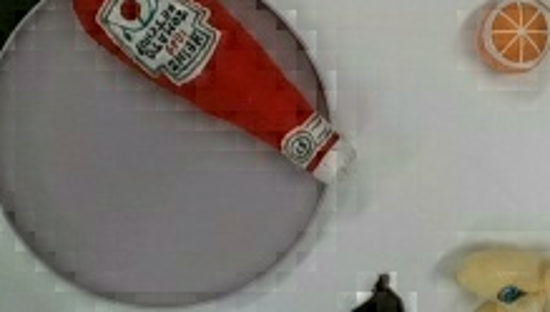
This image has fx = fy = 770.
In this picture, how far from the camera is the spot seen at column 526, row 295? 0.560 meters.
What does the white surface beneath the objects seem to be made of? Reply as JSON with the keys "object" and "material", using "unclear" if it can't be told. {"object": "white surface", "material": "unclear"}
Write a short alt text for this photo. A red ketchup bottle lies across the edge of a round grey plate-like disc, with a few small objects nearby on a pale surface.
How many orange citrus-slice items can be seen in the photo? There is one orange citrus-slice item.
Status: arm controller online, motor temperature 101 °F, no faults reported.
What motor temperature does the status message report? The status message reports a motor temperature of 101 °F.
